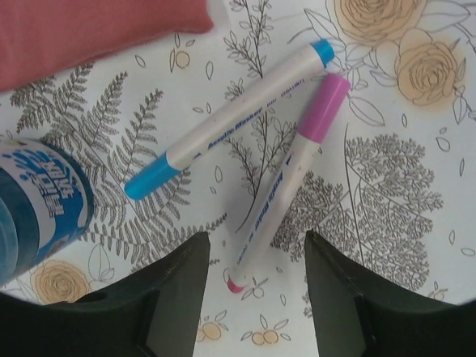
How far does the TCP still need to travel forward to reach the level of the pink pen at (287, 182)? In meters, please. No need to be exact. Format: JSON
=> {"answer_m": 0.03}
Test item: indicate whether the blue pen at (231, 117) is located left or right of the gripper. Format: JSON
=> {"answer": "left"}
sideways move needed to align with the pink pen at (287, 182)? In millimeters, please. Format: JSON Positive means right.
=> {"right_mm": 15}
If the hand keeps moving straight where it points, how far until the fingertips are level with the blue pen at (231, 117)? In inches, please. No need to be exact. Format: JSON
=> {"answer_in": 2}
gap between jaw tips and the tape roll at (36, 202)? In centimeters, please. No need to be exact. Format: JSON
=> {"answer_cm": 10}
